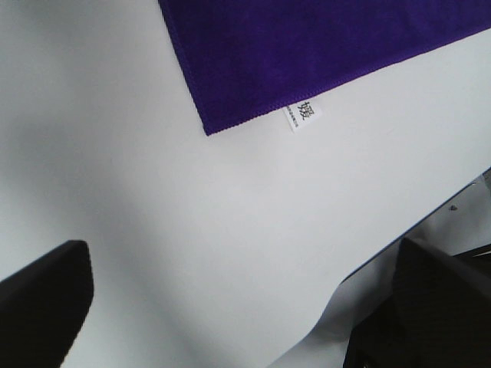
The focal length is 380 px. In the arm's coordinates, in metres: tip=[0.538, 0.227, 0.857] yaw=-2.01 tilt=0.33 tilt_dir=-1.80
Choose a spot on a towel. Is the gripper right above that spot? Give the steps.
Towel: pixel (255, 57)
Going straight down, the gripper lands at: (175, 160)
Gap right in the image ≈ 0.053 m
Gap up in the image ≈ 0.062 m
Image right, in the arm's axes = (cos(yaw), sin(yaw)) = (cos(-2.01), sin(-2.01)) = (-0.425, -0.905)
Image up, in the arm's axes = (-sin(yaw), cos(yaw)) = (0.905, -0.425)
Move = gap right × image right + gap up × image up = 0.053 × (-0.425, -0.905) + 0.062 × (0.905, -0.425) = (0.034, -0.074) m
Target = tip + move = (0.538, 0.227) + (0.034, -0.074) = (0.572, 0.153) m
Distance to move = √(0.034² + (-0.074)²) = 0.081 m
Lined up (within 0.02 m)? 0.081 ≥ 0.02, so no
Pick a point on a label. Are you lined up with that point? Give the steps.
Label: pixel (304, 113)
Going straight down, the gripper lands at: (175, 160)
Gap right in the image ≈ 0.091 m
Gap up in the image ≈ 0.026 m
Image right, in the arm's axes = (cos(yaw), sin(yaw)) = (cos(-2.01), sin(-2.01)) = (-0.425, -0.905)
Image up, in the arm's axes = (-sin(yaw), cos(yaw)) = (0.905, -0.425)
Move = gap right × image right + gap up × image up = 0.091 × (-0.425, -0.905) + 0.026 × (0.905, -0.425) = (-0.015, -0.093) m
Target = tip + move = (0.538, 0.227) + (-0.015, -0.093) = (0.523, 0.134) m
Distance to move = √((-0.015)² + (-0.093)²) = 0.094 m
Lined up (within 0.02 m)? 0.094 ≥ 0.02, so no
